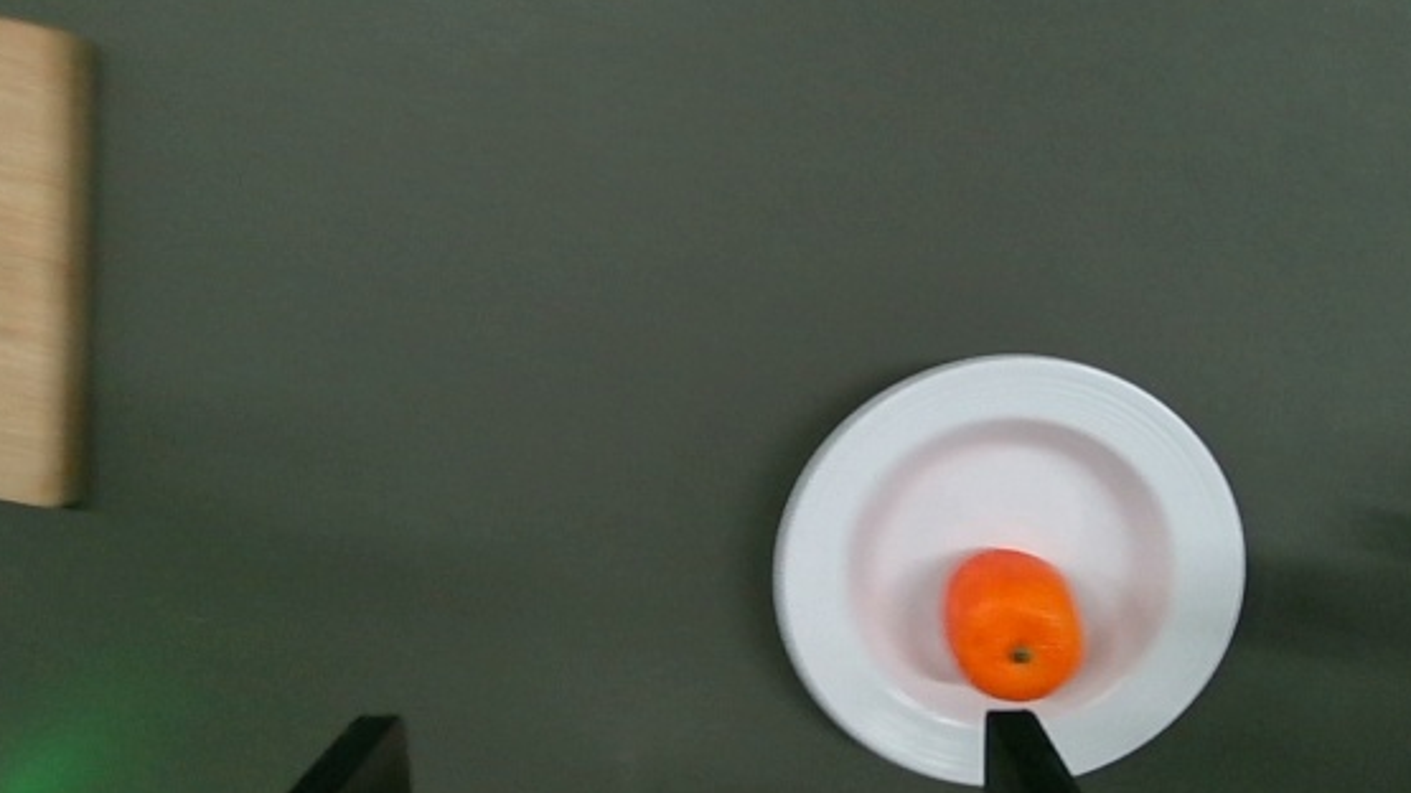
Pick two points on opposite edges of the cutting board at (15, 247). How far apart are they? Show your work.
Actual size ≈ 23.8 cm
Opposite edges: (15, 21), (15, 499)
Size in pixels = 499 − 21 = 478 px
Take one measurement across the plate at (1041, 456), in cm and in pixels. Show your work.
Actual size ≈ 22.2 cm
Opposite edges: (777, 594), (1242, 540)
Size in pixels = √((1242 − 777)² + (594 − 540)²) = 468 px
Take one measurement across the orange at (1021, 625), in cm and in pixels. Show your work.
Actual size ≈ 6.2 cm
Opposite edges: (944, 625), (1079, 625)
Size in pixels = 1079 − 944 = 135 px
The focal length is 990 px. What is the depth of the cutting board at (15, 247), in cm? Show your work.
Distance = focal length × actual size ÷ size in pixels = 990 × 23.8 ÷ 478 = 49.3 cm
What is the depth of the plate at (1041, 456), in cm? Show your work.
Distance = focal length × actual size ÷ size in pixels = 990 × 22.2 ÷ 468 = 47.0 cm
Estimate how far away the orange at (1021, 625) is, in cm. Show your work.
Distance = focal length × actual size ÷ size in pixels = 990 × 6.2 ÷ 135 = 45.5 cm
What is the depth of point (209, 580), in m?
0.526
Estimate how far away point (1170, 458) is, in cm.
46.0
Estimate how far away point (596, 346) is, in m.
0.489
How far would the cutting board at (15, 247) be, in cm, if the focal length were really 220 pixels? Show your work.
Distance = focal length × actual size ÷ size in pixels = 220 × 23.8 ÷ 478 = 11.0 cm
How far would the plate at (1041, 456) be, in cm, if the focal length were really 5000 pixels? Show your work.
Distance = focal length × actual size ÷ size in pixels = 5000 × 22.2 ÷ 468 = 237.2 cm
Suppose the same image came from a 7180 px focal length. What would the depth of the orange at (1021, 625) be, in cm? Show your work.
Distance = focal length × actual size ÷ size in pixels = 7180 × 6.2 ÷ 135 = 329.7 cm
